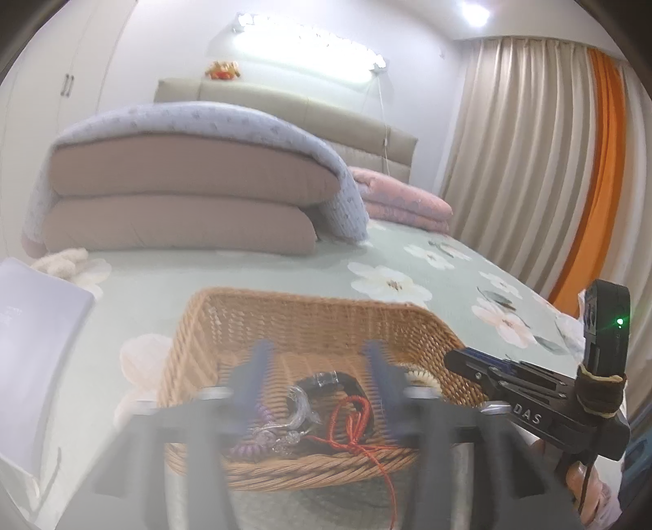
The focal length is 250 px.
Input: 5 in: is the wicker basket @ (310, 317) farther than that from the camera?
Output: Yep.
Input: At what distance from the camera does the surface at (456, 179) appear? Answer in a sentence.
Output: It's roughly 73.3 in from the lens.
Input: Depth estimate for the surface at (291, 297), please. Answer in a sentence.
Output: Its depth is about 10.4 in.
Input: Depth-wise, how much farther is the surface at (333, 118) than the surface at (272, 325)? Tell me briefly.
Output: 44.8 in, approximately.
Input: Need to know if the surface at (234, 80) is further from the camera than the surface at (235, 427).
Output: Yep.
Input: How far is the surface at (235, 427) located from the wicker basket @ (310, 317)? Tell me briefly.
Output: 7.7 in or so.
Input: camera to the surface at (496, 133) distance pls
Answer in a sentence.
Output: The depth is 53.0 in.
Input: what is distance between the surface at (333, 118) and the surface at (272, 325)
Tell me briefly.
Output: approx 62.3 in
